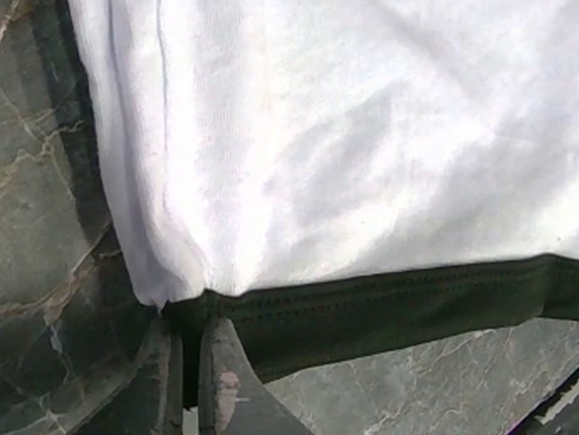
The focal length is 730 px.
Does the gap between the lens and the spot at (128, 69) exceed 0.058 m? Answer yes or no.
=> Yes
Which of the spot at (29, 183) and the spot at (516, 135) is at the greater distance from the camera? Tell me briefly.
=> Farther: the spot at (516, 135)
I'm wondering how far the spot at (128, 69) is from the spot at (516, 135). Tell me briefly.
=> Estimated: 0.125 m.
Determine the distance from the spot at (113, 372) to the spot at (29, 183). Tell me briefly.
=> approx 0.042 m
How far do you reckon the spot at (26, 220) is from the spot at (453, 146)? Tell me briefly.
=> roughly 0.117 m
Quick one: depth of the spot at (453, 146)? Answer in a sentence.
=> I'd estimate 0.199 m.
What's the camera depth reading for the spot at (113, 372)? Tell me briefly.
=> 0.142 m, roughly.
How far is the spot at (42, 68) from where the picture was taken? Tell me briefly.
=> About 0.129 m from the camera.
